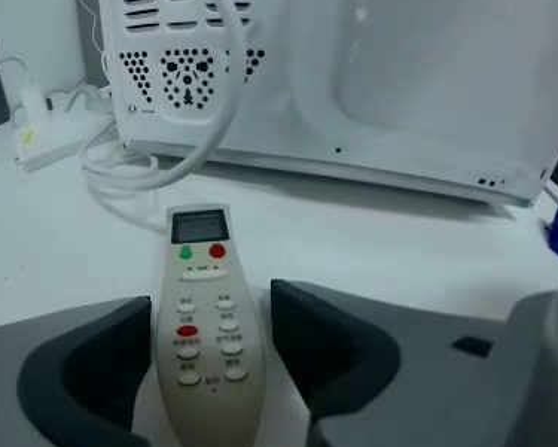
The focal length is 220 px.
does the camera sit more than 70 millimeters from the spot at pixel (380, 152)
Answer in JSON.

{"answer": true}

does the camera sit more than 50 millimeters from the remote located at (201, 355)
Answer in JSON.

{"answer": true}

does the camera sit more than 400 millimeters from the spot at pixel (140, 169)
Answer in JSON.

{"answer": false}

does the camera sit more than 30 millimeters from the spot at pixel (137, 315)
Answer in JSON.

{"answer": true}

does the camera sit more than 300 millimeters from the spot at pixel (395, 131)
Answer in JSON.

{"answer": false}

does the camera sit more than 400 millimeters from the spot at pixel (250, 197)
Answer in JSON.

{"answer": false}

